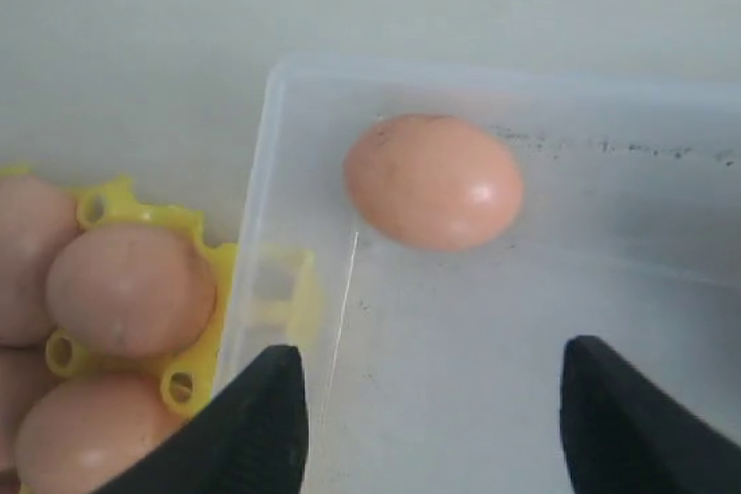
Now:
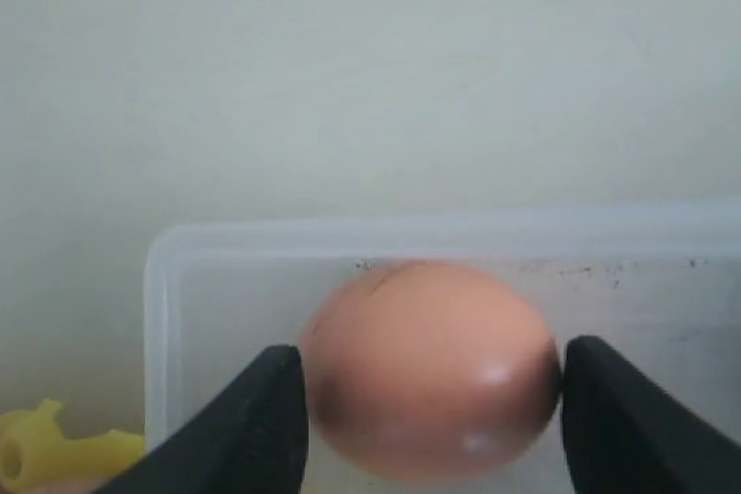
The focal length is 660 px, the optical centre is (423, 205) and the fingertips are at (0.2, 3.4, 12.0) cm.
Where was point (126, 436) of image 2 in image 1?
[180, 210]
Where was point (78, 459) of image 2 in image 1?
[142, 216]
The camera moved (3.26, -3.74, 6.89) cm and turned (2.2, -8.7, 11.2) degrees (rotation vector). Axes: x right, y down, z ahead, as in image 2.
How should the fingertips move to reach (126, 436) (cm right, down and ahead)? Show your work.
In image 1: (180, 210)
Lens distortion: small
Corrected for the turn = (180, 210) rotated by (-2.2, 8.7, -11.2) degrees = (295, 270)
Disparity in x = 295 - 126 = 169 px
Pixels from centre = 295 - 423 = -128 px
Depth = (focal length × move right - pixels from centre × move ahead) / disparity = (660 × 3.26 - (-128) × 6.89) / 169 = (2151.6 - (-881.92)) / 169 = 3033.52 / 169 = 17.9 cm
Right of the camera = (x - centre x) × depth / focal length = (126 - 423) × 17.9 / 660 = -8.1 cm
Down from the camera = (y - centre y) × depth / focal length = (436 - 205) × 17.9 / 660 = 6.3 cm
From the fingertips = (right, down, depth) - fingertips = (-8.1, 6.3, 17.9) - (0.2, 3.4, 12.0) = (-8.3, 2.9, 5.9) cm
Is that point where the fingertips would close? no
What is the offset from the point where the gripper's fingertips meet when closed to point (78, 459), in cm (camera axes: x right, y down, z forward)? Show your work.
In image 1: (142, 216)
Lens distortion: small
Corrected for the turn = (142, 216) rotated by (-2.2, 8.7, -11.2) degrees = (262, 282)
Disparity in x = 262 - 78 = 184 px
Pixels from centre = 262 - 423 = -161 px
Depth = (focal length × move right - pixels from centre × move ahead) / disparity = (660 × 3.26 - (-161) × 6.89) / 184 = (2151.6 - (-1109.29)) / 184 = 3260.89 / 184 = 17.7 cm
Right of the camera ≈ -9.1 cm
Down from the camera ≈ 6.7 cm
From the fingertips = (right, down, depth) - fingertips = (-9.1, 6.7, 17.7) - (0.2, 3.4, 12.0) = (-9.3, 3.3, 5.7) cm
Is that point where the fingertips would close? no
